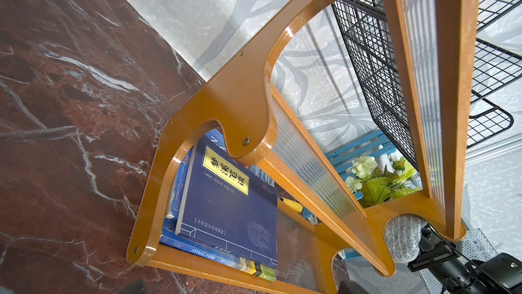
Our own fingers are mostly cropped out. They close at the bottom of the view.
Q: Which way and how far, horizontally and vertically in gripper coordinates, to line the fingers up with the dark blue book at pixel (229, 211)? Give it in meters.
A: left by 0.016 / down by 0.072
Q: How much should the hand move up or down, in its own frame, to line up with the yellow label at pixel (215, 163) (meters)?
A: down by 0.022
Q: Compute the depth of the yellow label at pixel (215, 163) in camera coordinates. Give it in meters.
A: 0.278
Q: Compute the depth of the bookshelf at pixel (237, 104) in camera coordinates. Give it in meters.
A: 0.173
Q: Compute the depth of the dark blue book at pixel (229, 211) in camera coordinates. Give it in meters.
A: 0.270
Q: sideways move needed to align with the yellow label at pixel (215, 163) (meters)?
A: left by 0.035
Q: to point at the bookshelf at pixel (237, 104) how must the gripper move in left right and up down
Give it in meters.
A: left by 0.003 / up by 0.061
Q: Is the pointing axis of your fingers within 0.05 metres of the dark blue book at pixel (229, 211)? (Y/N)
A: N.
